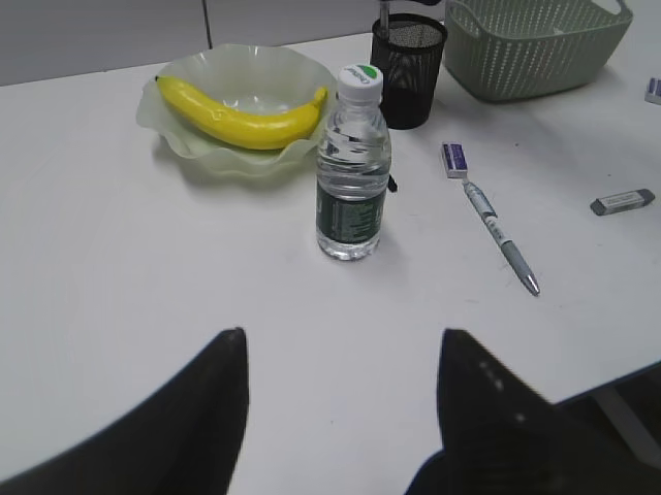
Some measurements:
### What would you say the width of the bottle is? Tell me briefly.
Just about 0.054 metres.

### Is the grey pen farther from the camera than the bottle, or is it the other way around? Answer in a sentence.
The grey pen is farther.

